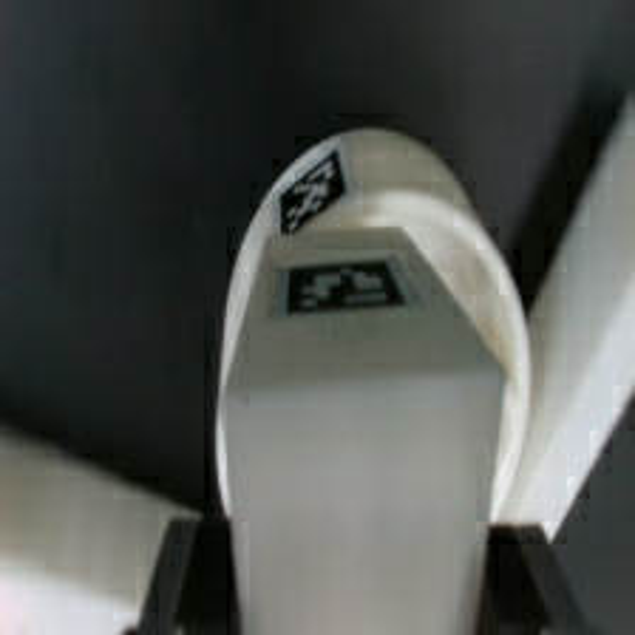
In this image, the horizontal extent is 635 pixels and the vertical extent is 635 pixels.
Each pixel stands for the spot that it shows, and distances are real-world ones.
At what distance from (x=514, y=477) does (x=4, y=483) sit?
172 mm

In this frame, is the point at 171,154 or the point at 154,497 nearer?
the point at 171,154

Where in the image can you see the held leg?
[364, 398]

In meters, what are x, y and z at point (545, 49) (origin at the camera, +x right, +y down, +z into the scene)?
(0.071, -0.047, 0.144)

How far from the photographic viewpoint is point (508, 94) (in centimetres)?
14.7

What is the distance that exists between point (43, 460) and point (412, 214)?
13.1cm

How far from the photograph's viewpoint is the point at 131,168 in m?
0.139

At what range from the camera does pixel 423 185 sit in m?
0.135

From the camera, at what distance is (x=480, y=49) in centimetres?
14.1

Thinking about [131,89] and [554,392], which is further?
[554,392]

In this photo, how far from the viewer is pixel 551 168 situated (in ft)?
0.514

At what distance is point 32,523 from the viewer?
0.466 ft

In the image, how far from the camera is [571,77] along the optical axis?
0.148 m

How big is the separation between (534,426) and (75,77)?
16.1cm

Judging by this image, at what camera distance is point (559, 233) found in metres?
0.165

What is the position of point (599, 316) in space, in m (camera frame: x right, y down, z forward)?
(0.090, 0.001, 0.146)

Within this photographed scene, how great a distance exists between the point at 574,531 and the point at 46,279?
9.15 inches
